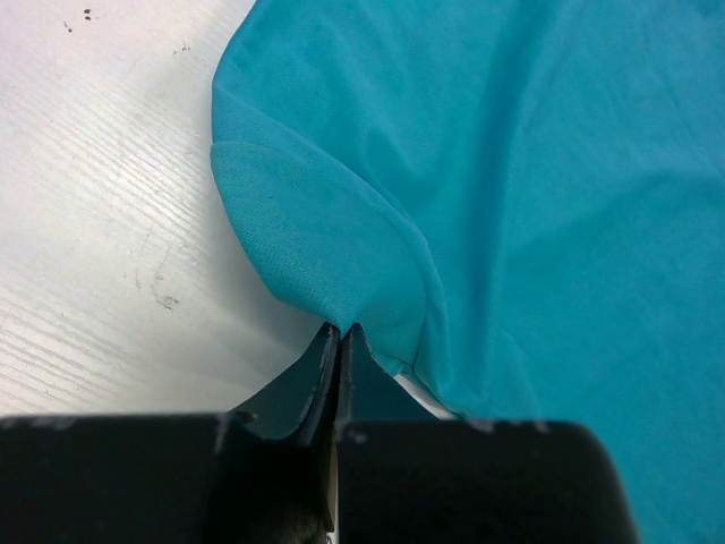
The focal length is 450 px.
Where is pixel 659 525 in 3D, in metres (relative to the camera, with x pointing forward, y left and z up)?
(0.331, -0.226, -0.187)

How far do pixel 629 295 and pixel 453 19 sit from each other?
0.226m

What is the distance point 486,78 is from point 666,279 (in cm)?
21.1

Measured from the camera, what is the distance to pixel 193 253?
0.707ft

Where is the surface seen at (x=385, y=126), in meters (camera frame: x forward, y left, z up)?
(0.241, -0.014, 0.081)

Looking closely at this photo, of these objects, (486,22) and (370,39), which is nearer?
(370,39)

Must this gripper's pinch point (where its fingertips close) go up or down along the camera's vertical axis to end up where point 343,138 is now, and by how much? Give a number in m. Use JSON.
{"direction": "up", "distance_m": 0.089}

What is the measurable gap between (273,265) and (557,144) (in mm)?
218

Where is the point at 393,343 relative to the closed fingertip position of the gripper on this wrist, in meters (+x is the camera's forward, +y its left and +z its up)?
(0.085, -0.023, -0.018)

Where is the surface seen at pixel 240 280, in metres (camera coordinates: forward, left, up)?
(0.224, 0.060, -0.002)

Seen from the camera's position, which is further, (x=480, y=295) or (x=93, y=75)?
(x=480, y=295)

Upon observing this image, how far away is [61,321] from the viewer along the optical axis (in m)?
0.195

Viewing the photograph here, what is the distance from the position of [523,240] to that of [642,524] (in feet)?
0.776

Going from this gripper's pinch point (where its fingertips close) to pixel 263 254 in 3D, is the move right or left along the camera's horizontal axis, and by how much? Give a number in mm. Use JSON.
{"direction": "left", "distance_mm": 33}

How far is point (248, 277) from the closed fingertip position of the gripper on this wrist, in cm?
9.3

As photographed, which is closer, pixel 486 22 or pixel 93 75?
pixel 93 75

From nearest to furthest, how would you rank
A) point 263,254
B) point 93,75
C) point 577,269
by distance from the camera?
point 263,254 → point 93,75 → point 577,269

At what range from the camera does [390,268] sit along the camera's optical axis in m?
0.215

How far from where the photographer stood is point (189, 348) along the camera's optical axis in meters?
0.215

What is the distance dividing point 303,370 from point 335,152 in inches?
6.15

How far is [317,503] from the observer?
2.51 inches

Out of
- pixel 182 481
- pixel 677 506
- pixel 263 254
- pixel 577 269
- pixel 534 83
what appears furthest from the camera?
pixel 677 506

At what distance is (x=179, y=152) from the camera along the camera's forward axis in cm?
21.3

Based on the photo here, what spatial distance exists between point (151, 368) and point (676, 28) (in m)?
0.437

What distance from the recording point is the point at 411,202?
0.817 feet

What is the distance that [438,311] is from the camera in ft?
0.792

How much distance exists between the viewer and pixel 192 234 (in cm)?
21.5
